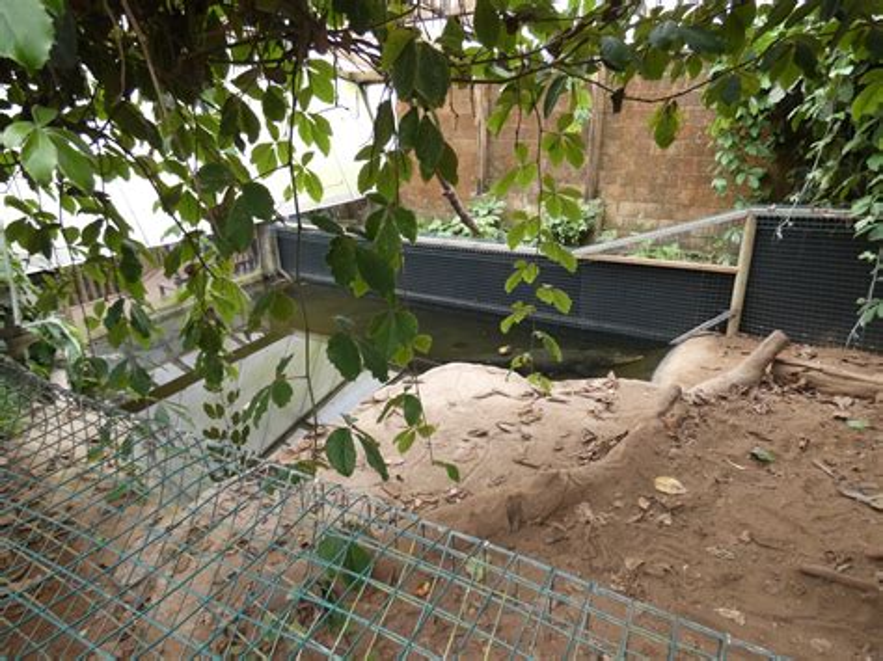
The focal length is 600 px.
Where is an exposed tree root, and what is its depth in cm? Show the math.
Pixel: (606, 470)
Edges: (468, 533), (785, 343)
Apparent size = sqrt((785 - 468)^2 + (533 - 343)^2) = 370 px
Actual size ≈ 163.8 cm
Depth = focal length * actual size / apparent size = 600 * 163.8 / 370 = 265.6 cm
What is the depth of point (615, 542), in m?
2.486
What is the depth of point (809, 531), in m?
2.561
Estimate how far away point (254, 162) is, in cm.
188.6
